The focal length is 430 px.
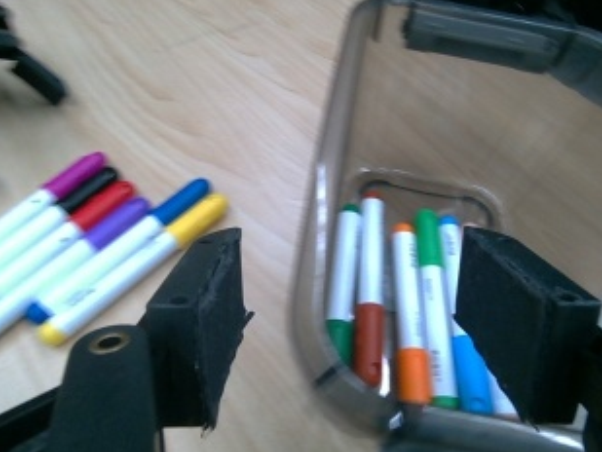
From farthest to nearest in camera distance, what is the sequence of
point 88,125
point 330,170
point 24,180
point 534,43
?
point 88,125
point 24,180
point 534,43
point 330,170

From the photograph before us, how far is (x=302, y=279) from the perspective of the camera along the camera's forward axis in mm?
136

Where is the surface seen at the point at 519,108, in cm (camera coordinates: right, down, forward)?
(14.8, -8.0, 28.1)

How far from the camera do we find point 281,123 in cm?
35.9

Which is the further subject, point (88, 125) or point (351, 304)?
point (88, 125)

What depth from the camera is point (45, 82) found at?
333mm

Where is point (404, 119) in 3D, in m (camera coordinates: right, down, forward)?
(0.075, -0.076, 0.303)

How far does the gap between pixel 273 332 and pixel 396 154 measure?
16.8cm

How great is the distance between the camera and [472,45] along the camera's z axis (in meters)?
0.255

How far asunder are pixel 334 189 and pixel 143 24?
366mm

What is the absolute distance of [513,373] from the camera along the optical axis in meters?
0.079

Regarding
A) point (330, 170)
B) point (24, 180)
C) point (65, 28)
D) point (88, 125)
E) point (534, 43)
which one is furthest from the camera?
point (65, 28)

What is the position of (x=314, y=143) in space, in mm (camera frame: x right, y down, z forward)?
(12, -68, 350)

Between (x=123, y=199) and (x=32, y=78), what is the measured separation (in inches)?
5.45

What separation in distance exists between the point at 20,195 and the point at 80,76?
0.131 meters

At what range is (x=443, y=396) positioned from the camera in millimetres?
222

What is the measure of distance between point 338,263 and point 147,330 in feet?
0.671

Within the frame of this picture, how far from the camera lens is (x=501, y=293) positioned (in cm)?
8.4

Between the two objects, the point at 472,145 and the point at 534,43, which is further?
the point at 472,145

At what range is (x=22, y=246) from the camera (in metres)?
0.261

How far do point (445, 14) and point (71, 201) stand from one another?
26.0cm

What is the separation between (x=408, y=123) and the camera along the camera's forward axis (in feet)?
1.004

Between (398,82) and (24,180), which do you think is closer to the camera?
(398,82)
